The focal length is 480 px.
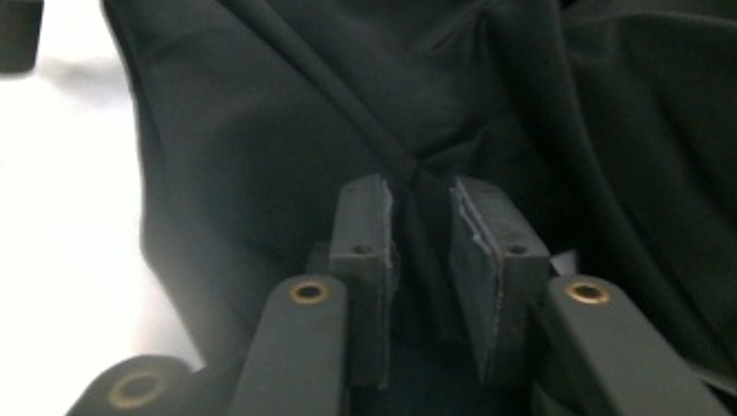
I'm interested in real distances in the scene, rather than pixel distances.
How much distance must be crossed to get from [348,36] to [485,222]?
94 millimetres

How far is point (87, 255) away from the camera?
0.144 m

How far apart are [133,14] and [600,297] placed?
171 millimetres

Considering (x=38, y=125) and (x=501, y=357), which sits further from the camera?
(x=38, y=125)

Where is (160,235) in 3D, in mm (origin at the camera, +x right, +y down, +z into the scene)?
(-54, 7, 126)

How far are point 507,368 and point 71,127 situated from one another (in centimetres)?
16.7

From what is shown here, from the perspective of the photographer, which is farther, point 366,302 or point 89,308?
point 89,308

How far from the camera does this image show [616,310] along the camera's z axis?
6.5 cm

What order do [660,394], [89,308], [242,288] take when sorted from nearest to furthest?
[660,394] < [242,288] < [89,308]

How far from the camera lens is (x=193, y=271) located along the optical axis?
116 millimetres

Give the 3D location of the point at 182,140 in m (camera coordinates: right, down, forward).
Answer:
(-0.050, -0.018, 0.130)

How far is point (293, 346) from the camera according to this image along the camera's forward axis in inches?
2.40

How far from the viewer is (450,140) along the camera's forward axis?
120 mm

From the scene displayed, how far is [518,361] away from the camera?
7.6 cm

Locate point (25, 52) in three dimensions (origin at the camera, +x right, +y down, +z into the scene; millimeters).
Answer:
(-82, -37, 114)

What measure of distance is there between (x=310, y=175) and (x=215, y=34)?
0.072 m

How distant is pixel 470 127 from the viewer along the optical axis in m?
0.120

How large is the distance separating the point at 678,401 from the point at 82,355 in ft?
0.437

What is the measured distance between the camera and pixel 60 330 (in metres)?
0.133

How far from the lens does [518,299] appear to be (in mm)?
74

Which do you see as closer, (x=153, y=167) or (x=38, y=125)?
(x=153, y=167)

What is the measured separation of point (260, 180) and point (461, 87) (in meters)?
0.059

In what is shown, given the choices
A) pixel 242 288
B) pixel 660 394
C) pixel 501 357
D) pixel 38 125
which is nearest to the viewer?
pixel 660 394
